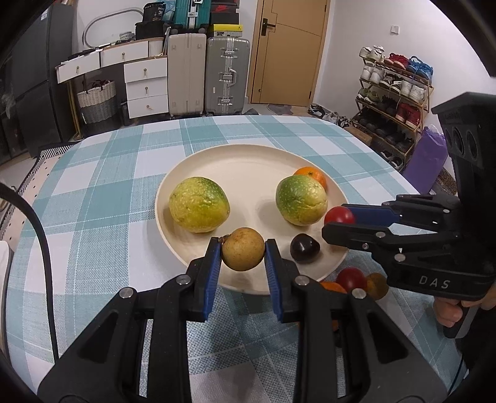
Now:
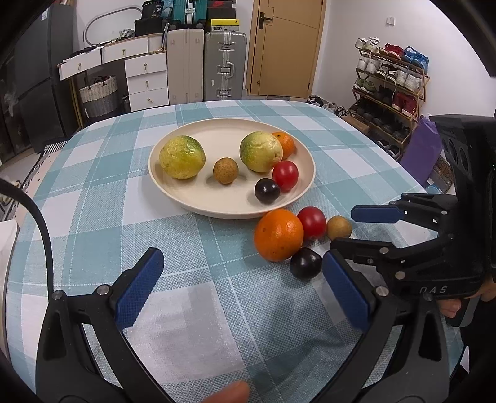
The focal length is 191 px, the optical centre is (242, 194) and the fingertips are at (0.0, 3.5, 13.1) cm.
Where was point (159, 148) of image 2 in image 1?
[168, 189]
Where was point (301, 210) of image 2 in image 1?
[340, 272]
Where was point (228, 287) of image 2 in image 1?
[267, 364]
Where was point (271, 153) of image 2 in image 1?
[315, 207]
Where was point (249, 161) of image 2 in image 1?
[289, 216]
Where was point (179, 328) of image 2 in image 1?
out of view
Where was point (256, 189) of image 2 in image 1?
[291, 247]
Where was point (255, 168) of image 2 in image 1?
[293, 221]
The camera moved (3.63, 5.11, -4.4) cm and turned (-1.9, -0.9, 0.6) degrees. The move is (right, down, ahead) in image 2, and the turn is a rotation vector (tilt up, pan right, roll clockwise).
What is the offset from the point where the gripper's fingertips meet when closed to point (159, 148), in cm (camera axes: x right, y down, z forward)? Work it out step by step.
In image 1: (168, 189)
Lens distortion: too large to triangulate
Estimated depth ≈ 25.3 cm
Right of the camera ≈ -12.1 cm
Down from the camera ≈ -6.7 cm
From the fingertips = (right, down, depth) - fingertips = (-12.1, -6.7, 25.3) - (0.0, 3.5, 13.1) = (-12.1, -10.2, 12.2) cm
Between the fingers? no
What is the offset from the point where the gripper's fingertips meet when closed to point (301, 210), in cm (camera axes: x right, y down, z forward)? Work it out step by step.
In image 1: (340, 272)
Lens distortion: too large to triangulate
Estimated depth ≈ 19.3 cm
Right of the camera ≈ 6.1 cm
Down from the camera ≈ 1.7 cm
From the fingertips = (right, down, depth) - fingertips = (6.1, 1.7, 19.3) - (0.0, 3.5, 13.1) = (6.1, -1.8, 6.2) cm
Between the fingers? no
